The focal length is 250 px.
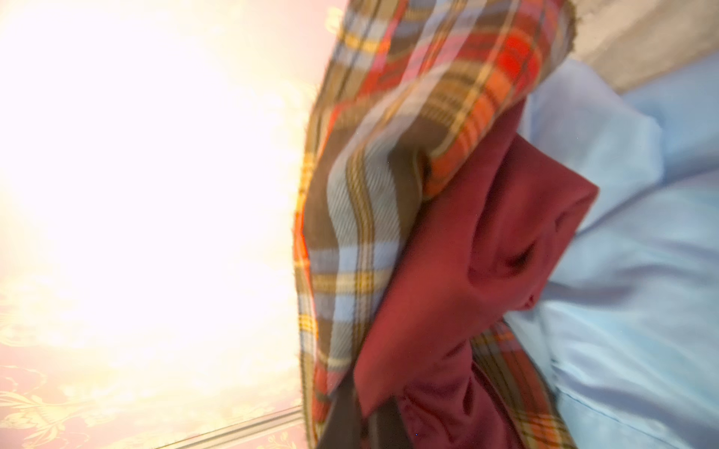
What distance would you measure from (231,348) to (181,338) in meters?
0.11

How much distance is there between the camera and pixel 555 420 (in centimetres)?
16.8

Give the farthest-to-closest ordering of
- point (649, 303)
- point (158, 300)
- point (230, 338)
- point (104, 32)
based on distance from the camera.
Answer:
point (230, 338)
point (158, 300)
point (104, 32)
point (649, 303)

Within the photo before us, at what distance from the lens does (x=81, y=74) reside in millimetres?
228

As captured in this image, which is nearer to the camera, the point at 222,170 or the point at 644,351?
the point at 644,351

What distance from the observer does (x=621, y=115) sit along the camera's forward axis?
144mm

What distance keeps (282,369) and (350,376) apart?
730 mm

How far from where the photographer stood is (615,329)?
147 mm

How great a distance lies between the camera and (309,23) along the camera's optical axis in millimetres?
266

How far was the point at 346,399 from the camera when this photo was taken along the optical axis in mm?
69

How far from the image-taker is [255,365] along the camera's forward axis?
622 millimetres

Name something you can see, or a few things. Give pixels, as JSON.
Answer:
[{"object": "cloth", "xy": [466, 240]}]

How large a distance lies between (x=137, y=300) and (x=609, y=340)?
1.814ft

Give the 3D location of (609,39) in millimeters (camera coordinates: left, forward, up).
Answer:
(-170, 173, 115)

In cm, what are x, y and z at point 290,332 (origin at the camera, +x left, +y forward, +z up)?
(16.6, 59.0, -25.0)

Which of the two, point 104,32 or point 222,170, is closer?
point 104,32

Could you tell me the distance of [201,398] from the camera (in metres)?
0.62

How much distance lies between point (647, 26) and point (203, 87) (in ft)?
1.19
